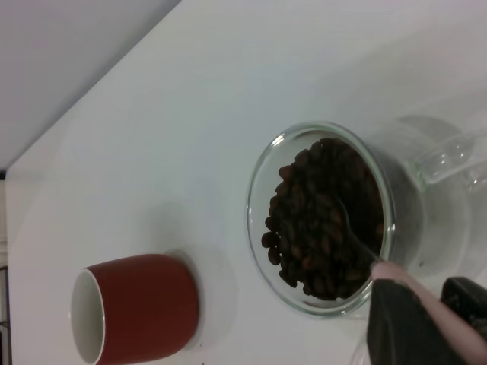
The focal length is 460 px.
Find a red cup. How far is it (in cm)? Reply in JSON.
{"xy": [134, 313], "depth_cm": 36.0}
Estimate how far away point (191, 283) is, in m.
0.405
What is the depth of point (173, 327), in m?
0.384
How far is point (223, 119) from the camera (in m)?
0.384
